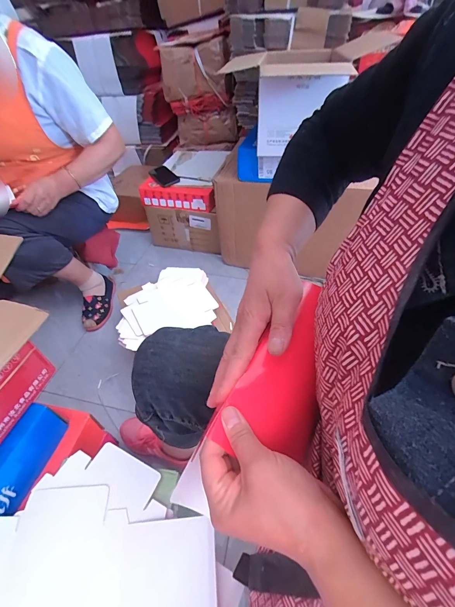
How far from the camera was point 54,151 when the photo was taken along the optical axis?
826 millimetres

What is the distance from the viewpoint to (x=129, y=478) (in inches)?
19.23

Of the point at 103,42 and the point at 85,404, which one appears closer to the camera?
the point at 85,404

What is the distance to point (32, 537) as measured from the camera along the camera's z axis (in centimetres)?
43.6

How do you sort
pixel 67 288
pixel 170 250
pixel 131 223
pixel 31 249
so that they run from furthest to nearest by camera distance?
pixel 131 223 > pixel 170 250 > pixel 67 288 > pixel 31 249

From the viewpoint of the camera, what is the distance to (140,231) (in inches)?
57.01

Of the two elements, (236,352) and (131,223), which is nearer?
(236,352)

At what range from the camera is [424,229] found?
5.99 inches

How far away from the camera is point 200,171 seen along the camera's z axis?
119.4 centimetres

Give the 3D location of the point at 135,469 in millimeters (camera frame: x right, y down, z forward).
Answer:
(-159, 287, 497)

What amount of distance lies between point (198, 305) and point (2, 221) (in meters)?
0.553

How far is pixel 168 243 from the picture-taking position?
1.334 m

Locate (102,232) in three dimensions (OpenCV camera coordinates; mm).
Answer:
(-462, -261, 1064)

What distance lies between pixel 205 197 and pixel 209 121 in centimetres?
50.3

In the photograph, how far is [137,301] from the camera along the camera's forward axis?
3.029 ft

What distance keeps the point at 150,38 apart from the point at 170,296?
1.454 m

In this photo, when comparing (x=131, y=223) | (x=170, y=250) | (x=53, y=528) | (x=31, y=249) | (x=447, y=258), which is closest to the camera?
(x=447, y=258)

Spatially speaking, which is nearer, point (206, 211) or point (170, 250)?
point (206, 211)

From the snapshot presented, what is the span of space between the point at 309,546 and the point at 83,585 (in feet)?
1.371

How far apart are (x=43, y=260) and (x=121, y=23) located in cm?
130.1

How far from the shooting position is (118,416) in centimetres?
79.1

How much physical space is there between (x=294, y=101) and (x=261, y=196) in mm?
368

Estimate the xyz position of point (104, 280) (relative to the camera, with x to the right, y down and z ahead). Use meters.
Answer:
(-0.470, -0.090, 1.100)
